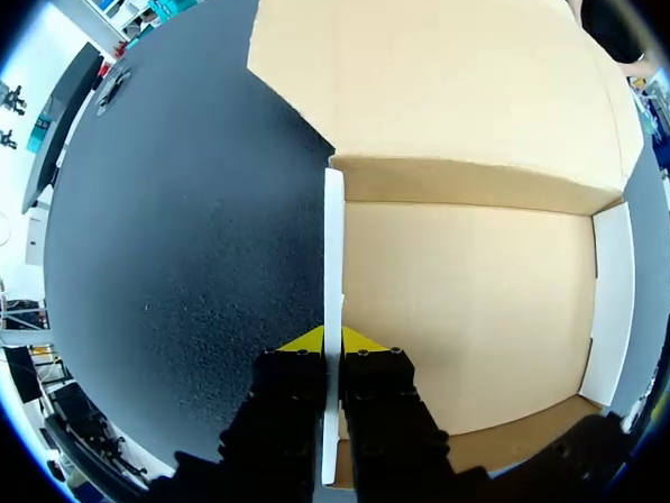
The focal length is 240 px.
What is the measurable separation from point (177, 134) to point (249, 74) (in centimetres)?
7.3

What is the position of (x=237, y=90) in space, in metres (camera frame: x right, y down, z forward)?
(-0.073, -0.118, 0.135)

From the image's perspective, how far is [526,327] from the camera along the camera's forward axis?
0.305 ft

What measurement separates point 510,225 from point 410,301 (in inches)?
2.61

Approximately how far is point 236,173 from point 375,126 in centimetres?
8.8

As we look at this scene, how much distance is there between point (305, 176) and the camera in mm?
119

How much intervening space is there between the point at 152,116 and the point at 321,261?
8.64 inches

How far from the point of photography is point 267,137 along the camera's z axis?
12.5cm

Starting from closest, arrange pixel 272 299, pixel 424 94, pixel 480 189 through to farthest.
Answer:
pixel 424 94, pixel 480 189, pixel 272 299

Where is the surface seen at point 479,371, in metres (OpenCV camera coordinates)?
(0.074, 0.063, 0.094)

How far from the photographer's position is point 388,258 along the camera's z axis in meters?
0.11

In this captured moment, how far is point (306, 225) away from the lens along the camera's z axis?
0.12 meters

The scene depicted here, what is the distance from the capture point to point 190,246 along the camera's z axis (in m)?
0.12

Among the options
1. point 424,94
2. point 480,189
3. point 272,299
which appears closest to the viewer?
point 424,94

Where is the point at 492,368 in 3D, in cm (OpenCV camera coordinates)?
(8.2, 6.3, 9.3)

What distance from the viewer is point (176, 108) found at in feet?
0.47

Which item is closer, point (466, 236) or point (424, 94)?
point (424, 94)

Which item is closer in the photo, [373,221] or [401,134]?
[401,134]

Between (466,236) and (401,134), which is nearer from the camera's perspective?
(401,134)

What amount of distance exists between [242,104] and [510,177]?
165mm

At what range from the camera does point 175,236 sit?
127mm

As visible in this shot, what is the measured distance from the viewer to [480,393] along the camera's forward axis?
0.09 metres

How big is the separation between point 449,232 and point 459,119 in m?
0.05
